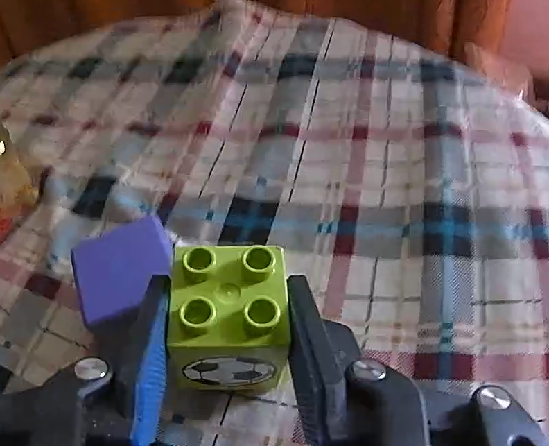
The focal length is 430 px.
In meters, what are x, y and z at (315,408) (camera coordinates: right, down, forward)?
(0.009, 0.036, 0.078)

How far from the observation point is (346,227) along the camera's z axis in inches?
6.67

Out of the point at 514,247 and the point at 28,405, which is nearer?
the point at 28,405

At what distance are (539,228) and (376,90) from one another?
11.2 centimetres

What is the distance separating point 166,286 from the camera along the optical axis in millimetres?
113

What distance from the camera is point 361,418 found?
7.5 cm

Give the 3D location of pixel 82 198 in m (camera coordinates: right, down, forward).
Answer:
(-0.095, -0.011, 0.196)

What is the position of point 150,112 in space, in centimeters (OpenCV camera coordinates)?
(-7.2, -6.4, 23.6)

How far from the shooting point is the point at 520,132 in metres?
0.18

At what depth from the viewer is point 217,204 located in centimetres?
18.5

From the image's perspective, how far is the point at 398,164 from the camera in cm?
18.3

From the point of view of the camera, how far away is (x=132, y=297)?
5.45 inches

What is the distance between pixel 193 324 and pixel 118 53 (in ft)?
0.82

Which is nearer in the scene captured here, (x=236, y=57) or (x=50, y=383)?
(x=50, y=383)

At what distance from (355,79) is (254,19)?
92mm

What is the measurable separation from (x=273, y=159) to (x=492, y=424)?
15.3 centimetres

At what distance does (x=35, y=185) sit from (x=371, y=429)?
0.21 metres

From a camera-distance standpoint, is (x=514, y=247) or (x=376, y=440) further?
(x=514, y=247)

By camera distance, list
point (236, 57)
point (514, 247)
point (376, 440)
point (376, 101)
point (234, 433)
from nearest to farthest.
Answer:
point (376, 440) → point (234, 433) → point (514, 247) → point (376, 101) → point (236, 57)

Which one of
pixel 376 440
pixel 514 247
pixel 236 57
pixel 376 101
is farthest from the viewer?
pixel 236 57

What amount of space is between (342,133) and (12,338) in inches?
6.93

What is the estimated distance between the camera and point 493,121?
0.618ft

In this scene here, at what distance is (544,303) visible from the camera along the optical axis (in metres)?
0.13
